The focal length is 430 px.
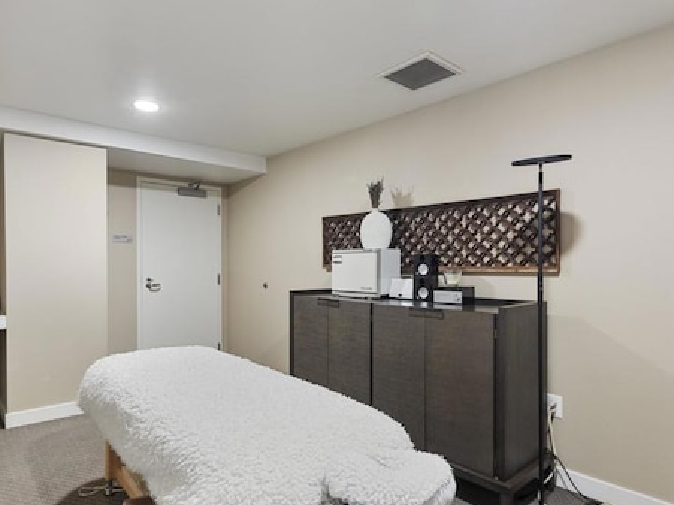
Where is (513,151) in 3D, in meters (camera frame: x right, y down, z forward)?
(1.05, -0.60, 2.71)

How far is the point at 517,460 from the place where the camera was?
2.20 m

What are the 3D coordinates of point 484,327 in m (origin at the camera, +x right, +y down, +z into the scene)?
(0.71, 0.37, 2.14)

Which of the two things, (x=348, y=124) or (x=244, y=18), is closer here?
(x=244, y=18)

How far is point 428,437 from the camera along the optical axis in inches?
92.6

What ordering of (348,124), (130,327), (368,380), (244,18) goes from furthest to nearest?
(130,327) > (348,124) > (368,380) > (244,18)

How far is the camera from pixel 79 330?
338 cm

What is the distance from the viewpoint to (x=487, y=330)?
2.13m

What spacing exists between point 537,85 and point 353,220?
1590 mm

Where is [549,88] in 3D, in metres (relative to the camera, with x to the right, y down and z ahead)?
(1.19, -0.92, 2.58)

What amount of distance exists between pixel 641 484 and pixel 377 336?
147 cm

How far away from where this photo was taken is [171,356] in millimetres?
2187

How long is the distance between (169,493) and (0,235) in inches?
128

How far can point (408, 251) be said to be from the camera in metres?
3.21

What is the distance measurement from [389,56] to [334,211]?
63.3 inches

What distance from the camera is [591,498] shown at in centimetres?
234

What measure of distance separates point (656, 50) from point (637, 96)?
0.21m

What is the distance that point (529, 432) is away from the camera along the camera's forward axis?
2328 millimetres

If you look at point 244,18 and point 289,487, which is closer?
point 289,487

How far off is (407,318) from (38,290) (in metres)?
2.80

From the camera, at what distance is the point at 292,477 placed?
3.79 ft

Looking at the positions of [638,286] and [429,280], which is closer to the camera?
[638,286]

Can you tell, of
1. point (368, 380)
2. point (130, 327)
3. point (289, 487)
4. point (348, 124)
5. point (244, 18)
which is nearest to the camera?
point (289, 487)
